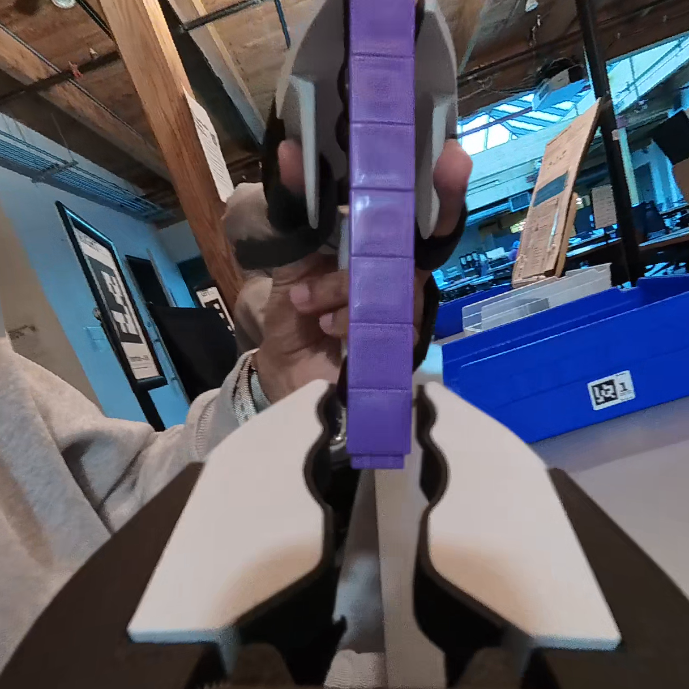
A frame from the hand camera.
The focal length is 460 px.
> What's the range from the camera to the surface at (211,51)?
Options: 683.6 cm | 1153.1 cm | 1945.0 cm | 405.3 cm
405.3 cm
> The surface at (108,18) — depth?
Options: 58.5 cm | 31.9 cm | 196.5 cm | 107.2 cm
196.5 cm
> Compare the depth of the surface at (440,535) and the surface at (255,283). Which is farther?
Options: the surface at (440,535) | the surface at (255,283)
the surface at (255,283)
> Need the camera-distance difference: the surface at (467,301) minus the surface at (407,161).
Options: 64.9 cm | 141.5 cm | 308.8 cm
141.5 cm
> Distance of the surface at (294,527) from the lens?
Options: 7.7 cm | 35.8 cm | 16.6 cm | 77.4 cm
7.7 cm
> How far is the surface at (440,535) from the surface at (255,283)?
Options: 220.8 cm | 115.0 cm
115.0 cm
